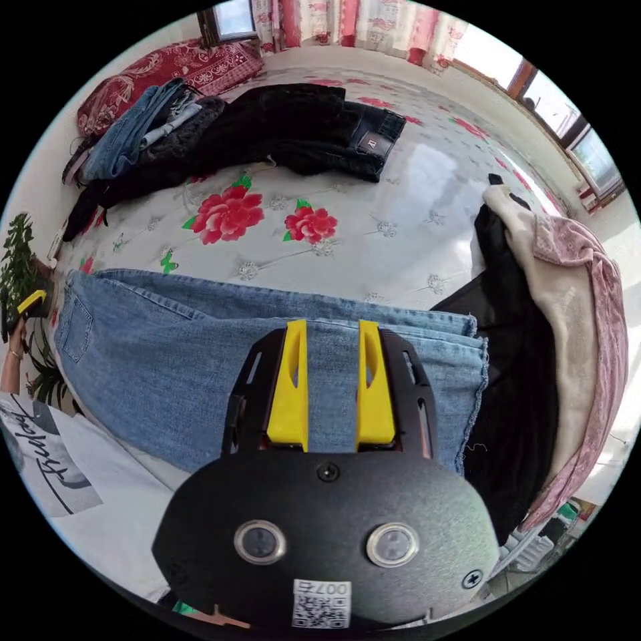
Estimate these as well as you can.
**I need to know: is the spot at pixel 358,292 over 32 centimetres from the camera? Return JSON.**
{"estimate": false}

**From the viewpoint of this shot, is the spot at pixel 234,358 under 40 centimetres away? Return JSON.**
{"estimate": true}

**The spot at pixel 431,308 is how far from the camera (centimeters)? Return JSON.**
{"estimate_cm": 25.1}

